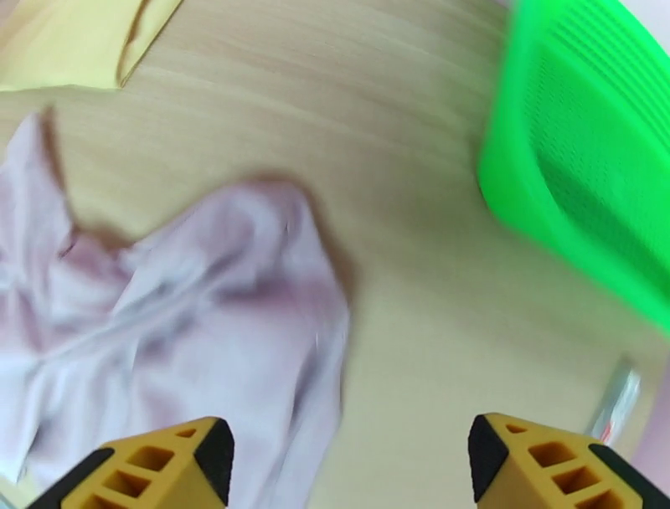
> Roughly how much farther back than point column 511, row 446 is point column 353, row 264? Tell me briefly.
Point column 353, row 264 sits 14.8 cm further back.
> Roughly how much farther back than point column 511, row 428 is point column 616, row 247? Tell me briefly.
Point column 616, row 247 sits 16.8 cm further back.
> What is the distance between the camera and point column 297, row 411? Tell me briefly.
That's 20.9 cm.
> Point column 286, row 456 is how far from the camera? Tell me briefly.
That's 20.7 cm.
